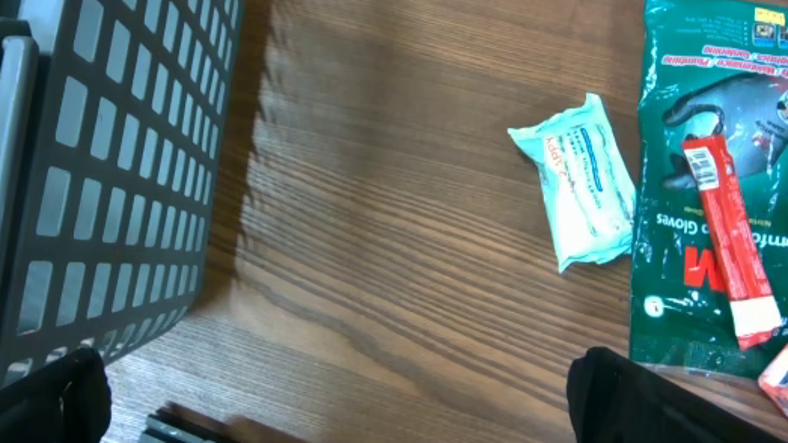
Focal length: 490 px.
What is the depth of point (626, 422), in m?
0.08
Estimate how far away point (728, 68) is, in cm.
36.8
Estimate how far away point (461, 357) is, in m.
0.39
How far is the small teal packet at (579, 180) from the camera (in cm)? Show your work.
True size ≈ 11.4 cm
Edge pixels: (556, 117), (608, 260)
Size in pixels = √((608 − 556)² + (260 − 117)²) = 152 px
Depth = focal length × true size ÷ size in pixels = 490 × 11.4 ÷ 152 = 36.8 cm
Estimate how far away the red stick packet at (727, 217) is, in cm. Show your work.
True size ≈ 15.2 cm
Edge pixels: (704, 137), (763, 341)
Size in pixels = √((763 − 704)² + (341 − 137)²) = 212 px
Depth = focal length × true size ÷ size in pixels = 490 × 15.2 ÷ 212 = 35.1 cm
